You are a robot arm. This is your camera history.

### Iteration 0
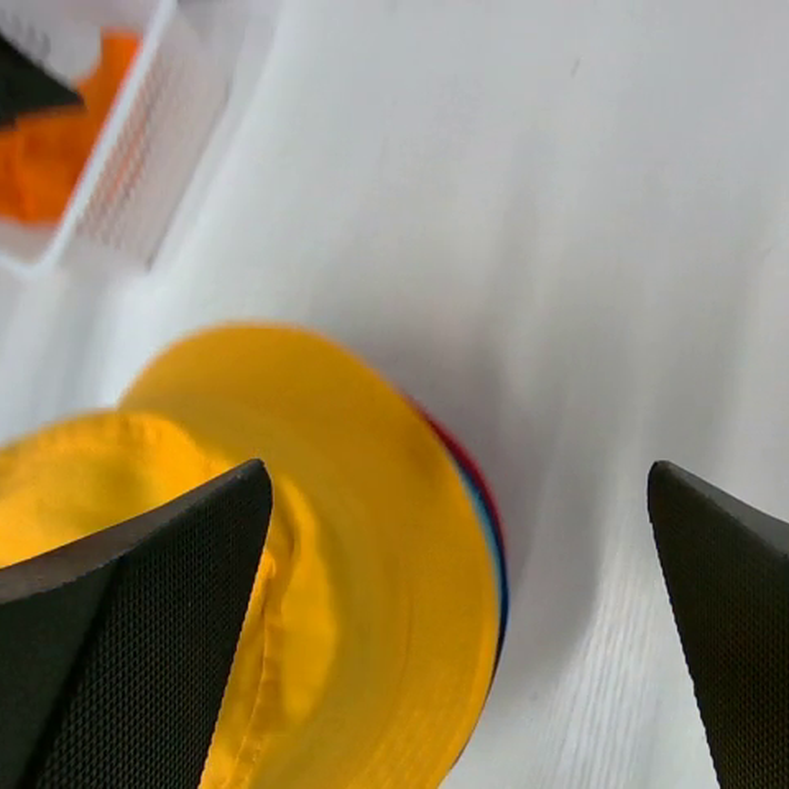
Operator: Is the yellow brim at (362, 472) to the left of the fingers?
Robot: yep

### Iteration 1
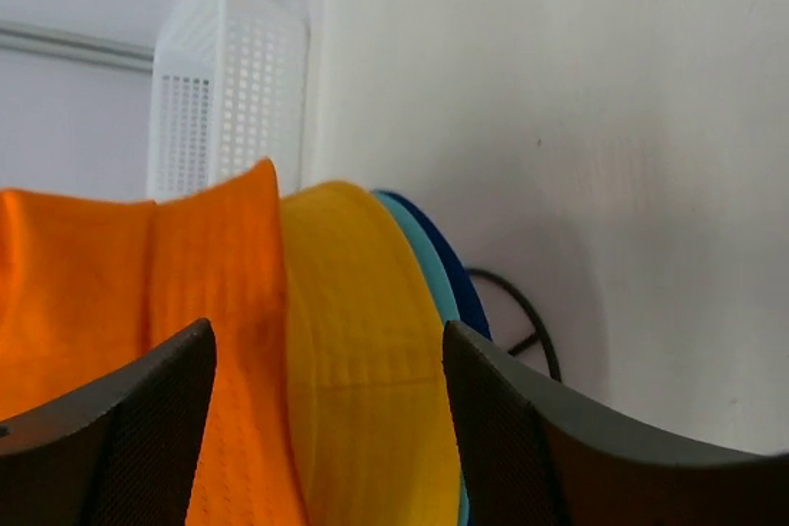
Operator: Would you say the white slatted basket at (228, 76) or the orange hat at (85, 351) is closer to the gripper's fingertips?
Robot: the orange hat
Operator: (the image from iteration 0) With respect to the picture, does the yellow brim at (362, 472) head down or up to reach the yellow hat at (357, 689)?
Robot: down
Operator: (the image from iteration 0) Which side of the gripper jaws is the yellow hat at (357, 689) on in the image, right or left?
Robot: left
